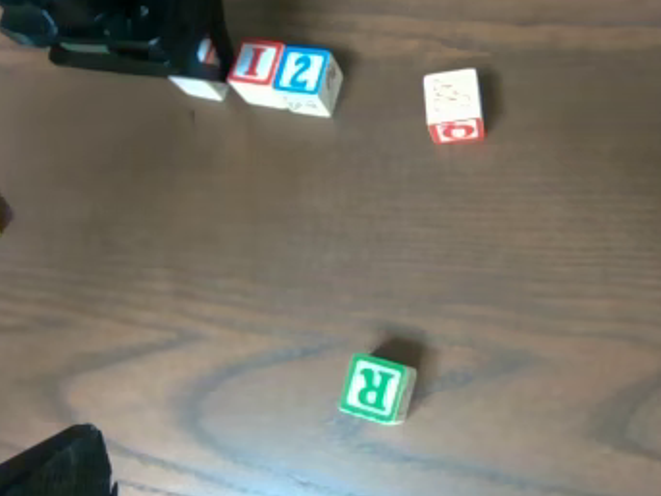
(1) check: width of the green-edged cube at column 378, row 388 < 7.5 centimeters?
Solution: Yes
